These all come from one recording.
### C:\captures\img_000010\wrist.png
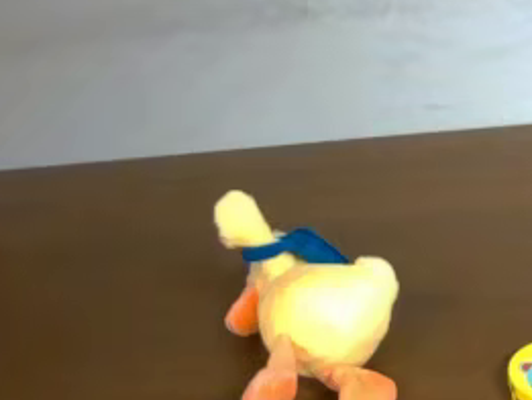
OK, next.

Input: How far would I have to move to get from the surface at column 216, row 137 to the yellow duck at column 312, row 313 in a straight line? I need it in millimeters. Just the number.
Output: 377
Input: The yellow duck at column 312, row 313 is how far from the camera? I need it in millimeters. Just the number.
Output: 330
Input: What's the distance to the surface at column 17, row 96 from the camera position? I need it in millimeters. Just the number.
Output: 722
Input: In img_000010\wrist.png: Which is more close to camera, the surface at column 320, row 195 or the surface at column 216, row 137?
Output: surface at column 320, row 195
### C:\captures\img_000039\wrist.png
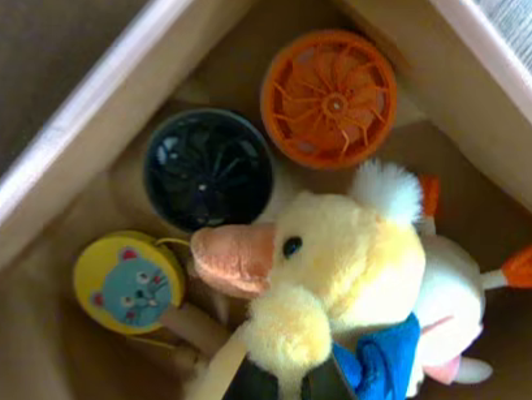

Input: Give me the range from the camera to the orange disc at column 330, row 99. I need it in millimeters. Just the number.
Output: 157
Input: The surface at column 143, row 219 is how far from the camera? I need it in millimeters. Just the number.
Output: 197
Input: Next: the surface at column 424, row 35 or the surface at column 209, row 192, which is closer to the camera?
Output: surface at column 424, row 35
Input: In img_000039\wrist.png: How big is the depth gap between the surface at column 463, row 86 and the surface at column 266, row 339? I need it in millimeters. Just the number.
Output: 33
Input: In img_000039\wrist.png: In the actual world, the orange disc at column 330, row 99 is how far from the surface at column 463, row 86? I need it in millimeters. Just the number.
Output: 55
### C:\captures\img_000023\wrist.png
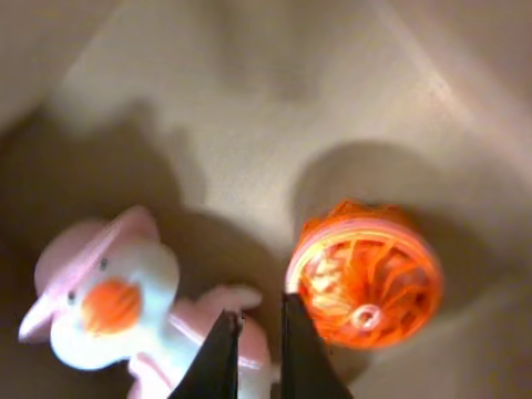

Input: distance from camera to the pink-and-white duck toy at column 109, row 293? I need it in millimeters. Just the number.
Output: 115
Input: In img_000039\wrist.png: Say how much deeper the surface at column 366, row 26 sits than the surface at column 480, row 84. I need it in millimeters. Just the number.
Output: 54
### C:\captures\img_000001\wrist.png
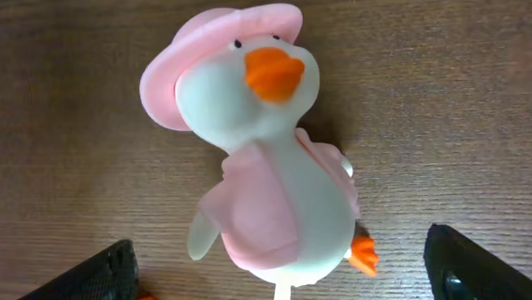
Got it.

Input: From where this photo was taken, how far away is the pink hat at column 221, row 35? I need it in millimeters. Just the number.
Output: 94
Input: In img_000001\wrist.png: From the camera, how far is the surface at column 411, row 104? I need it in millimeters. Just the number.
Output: 137
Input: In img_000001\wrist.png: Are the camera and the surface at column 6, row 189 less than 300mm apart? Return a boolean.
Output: True
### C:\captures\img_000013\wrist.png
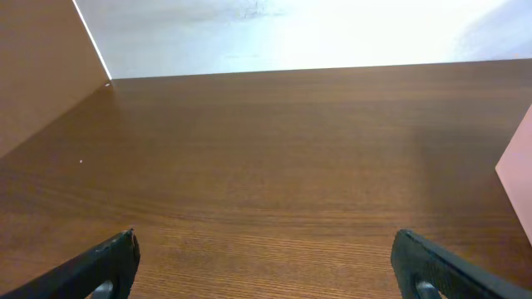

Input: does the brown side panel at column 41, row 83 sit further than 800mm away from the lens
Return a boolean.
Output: False
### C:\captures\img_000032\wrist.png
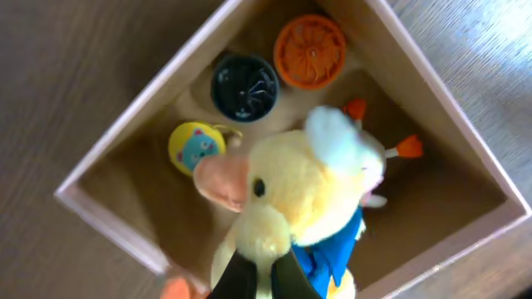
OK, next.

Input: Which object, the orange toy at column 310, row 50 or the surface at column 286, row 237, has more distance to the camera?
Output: orange toy at column 310, row 50
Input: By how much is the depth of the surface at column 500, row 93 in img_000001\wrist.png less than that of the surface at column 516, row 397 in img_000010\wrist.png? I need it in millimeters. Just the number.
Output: 173
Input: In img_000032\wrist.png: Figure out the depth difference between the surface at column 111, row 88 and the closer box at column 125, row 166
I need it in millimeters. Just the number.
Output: 31
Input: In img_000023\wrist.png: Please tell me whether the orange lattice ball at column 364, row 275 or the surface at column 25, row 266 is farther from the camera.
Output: surface at column 25, row 266
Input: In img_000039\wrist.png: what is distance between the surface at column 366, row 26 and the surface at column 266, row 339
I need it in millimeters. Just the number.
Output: 121
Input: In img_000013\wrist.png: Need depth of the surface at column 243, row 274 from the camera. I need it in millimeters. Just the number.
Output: 246
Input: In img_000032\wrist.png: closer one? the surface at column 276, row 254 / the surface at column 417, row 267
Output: surface at column 276, row 254
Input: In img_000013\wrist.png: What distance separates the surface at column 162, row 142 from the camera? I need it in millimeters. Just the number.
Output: 434
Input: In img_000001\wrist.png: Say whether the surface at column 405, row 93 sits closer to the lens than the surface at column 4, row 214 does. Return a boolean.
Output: True
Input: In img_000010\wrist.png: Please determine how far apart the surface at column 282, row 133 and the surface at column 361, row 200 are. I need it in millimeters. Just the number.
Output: 157
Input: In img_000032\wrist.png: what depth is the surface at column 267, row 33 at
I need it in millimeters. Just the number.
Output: 208
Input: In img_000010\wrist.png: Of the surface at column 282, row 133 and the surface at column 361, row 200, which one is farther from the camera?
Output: surface at column 282, row 133
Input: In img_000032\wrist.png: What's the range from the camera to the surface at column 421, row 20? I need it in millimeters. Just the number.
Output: 204
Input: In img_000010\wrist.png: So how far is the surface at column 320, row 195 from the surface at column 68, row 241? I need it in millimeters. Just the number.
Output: 211
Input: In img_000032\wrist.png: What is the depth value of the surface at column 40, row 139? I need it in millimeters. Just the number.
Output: 247
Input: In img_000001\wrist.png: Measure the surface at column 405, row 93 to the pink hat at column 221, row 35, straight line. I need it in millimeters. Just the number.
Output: 88
